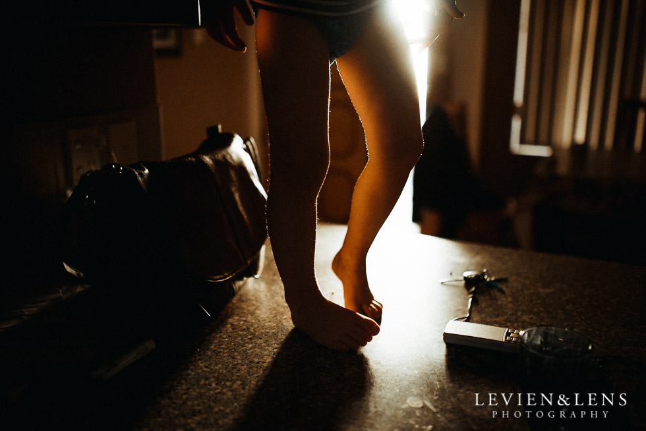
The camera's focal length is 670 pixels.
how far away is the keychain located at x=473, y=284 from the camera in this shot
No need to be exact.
113 centimeters
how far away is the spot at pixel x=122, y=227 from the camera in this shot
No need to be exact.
88 centimeters
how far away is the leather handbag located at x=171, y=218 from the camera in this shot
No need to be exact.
94 centimeters
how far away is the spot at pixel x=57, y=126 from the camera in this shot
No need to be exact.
112 centimeters
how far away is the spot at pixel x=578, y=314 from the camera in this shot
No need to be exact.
103 centimeters
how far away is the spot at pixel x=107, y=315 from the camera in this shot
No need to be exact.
93 centimeters
